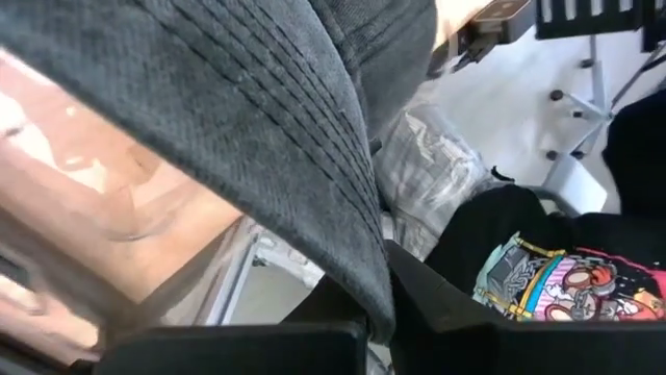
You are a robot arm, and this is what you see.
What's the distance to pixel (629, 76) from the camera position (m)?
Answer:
2.511 meters
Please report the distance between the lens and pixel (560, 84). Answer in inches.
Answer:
85.6 inches
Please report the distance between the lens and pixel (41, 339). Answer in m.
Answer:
0.206 meters
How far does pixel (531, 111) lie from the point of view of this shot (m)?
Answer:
2.088 meters
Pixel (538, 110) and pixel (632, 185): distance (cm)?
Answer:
181.0 centimeters
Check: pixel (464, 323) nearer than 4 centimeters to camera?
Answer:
no
